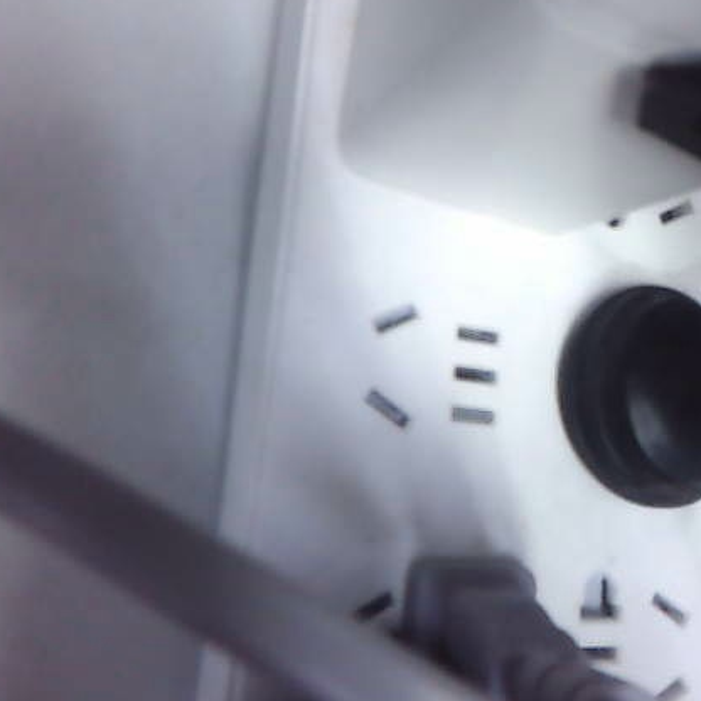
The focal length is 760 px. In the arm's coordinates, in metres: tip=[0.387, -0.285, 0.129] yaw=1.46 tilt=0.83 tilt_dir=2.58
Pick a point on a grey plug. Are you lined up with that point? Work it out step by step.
Grey plug: pixel (489, 632)
Going straight down, the gripper lands at: (352, 623)
Offset right in the image ~ 0.012 m
Offset up in the image ~ 0.000 m
Image right, in the arm's axes = (cos(yaw), sin(yaw)) = (cos(1.46), sin(1.46)) = (0.111, 0.994)
Image up, in the arm's axes = (-sin(yaw), cos(yaw)) = (-0.994, 0.111)
Move = offset right * image right + offset up * image up = 0.012 * (0.111, 0.994) + 0.000 * (-0.994, 0.111) = (0.001, 0.012) m
Target = tip + move = (0.387, -0.285) + (0.001, 0.012) = (0.388, -0.273) m
Length of the move = sqrt(0.001**2 + 0.012**2) = 0.012 m
Lined up (within 0.02 m)? 0.012 < 0.02, so yes
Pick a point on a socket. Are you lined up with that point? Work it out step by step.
Socket: pixel (474, 376)
Going straight down, the gripper lands at: (352, 623)
Offset right in the image ~ 0.016 m
Offset up in the image ~ 0.035 m
Image right, in the arm's axes = (cos(yaw), sin(yaw)) = (cos(1.46), sin(1.46)) = (0.111, 0.994)
Image up, in the arm's axes = (-sin(yaw), cos(yaw)) = (-0.994, 0.111)
Move = offset right * image right + offset up * image up = 0.016 * (0.111, 0.994) + 0.035 * (-0.994, 0.111) = (-0.033, 0.020) m
Target = tip + move = (0.387, -0.285) + (-0.033, 0.020) = (0.354, -0.265) m
Length of the move = sqrt((-0.033)**2 + 0.020**2) = 0.039 m
Lined up (within 0.02 m)? 0.039 >= 0.02, so no
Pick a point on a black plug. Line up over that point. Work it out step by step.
Black plug: pixel (666, 400)
Going straight down, the gripper lands at: (352, 623)
Offset right in the image ~ 0.043 m
Offset up in the image ~ 0.032 m
Image right, in the arm's axes = (cos(yaw), sin(yaw)) = (cos(1.46), sin(1.46)) = (0.111, 0.994)
Image up, in the arm's axes = (-sin(yaw), cos(yaw)) = (-0.994, 0.111)
Move = offset right * image right + offset up * image up = 0.043 * (0.111, 0.994) + 0.032 * (-0.994, 0.111) = (-0.027, 0.046) m
Target = tip + move = (0.387, -0.285) + (-0.027, 0.046) = (0.360, -0.239) m
Length of the move = sqrt((-0.027)**2 + 0.046**2) = 0.053 m
Lined up before moving (within 0.02 m)? 0.053 >= 0.02, so no
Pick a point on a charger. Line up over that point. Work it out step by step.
Charger: pixel (489, 91)
Going straight down, the gripper lands at: (352, 623)
Offset right in the image ~ -0.001 m
Offset up in the image ~ 0.060 m
Image right, in the arm's axes = (cos(yaw), sin(yaw)) = (cos(1.46), sin(1.46)) = (0.111, 0.994)
Image up, in the arm's axes = (-sin(yaw), cos(yaw)) = (-0.994, 0.111)
Move = offset right * image right + offset up * image up = -0.001 * (0.111, 0.994) + 0.060 * (-0.994, 0.111) = (-0.060, 0.006) m
Target = tip + move = (0.387, -0.285) + (-0.060, 0.006) = (0.327, -0.279) m
Length of the move = sqrt((-0.060)**2 + 0.006**2) = 0.060 m
Lined up before moving (within 0.02 m)? 0.060 >= 0.02, so no
